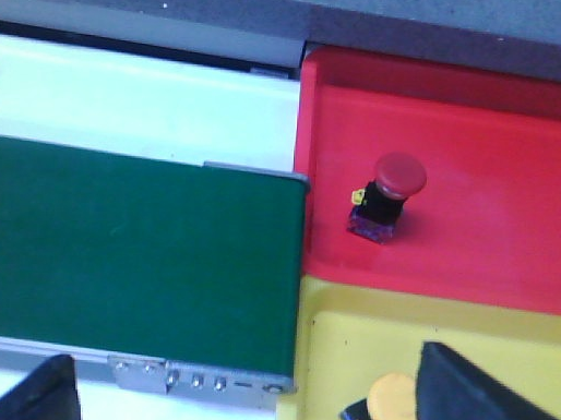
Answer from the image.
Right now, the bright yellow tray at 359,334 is 0.306 m from the gripper tips.
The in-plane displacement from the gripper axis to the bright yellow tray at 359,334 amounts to 0.083 m right and 0.137 m down.
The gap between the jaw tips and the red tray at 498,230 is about 0.410 m.
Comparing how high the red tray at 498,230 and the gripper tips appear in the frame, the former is higher.
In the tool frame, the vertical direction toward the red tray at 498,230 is down.
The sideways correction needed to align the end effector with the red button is 0.109 m right.
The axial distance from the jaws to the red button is 0.284 m.
